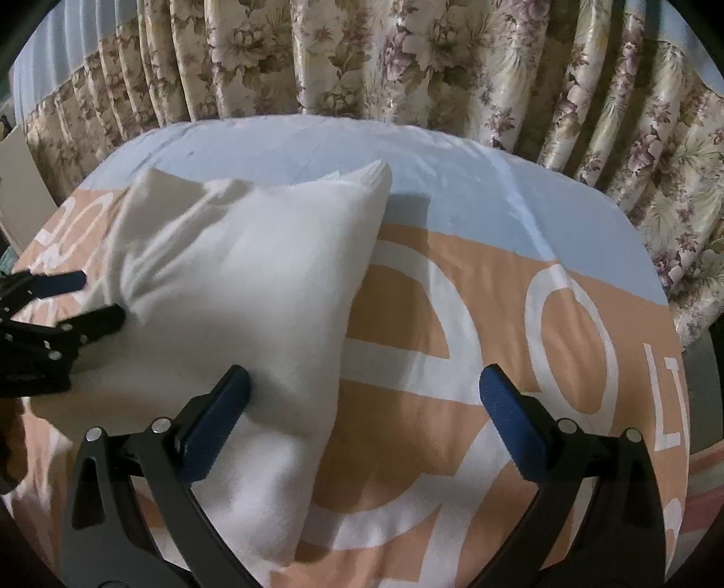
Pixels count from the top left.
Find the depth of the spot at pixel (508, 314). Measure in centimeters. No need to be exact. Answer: 18 centimeters
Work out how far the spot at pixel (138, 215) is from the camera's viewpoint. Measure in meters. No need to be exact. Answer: 0.15 meters
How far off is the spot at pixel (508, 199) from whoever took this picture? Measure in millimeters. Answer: 269 millimeters
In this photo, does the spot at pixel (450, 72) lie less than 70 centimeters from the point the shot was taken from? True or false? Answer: true
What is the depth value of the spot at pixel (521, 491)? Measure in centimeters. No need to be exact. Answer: 11 centimeters
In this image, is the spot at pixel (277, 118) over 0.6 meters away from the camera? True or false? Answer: false
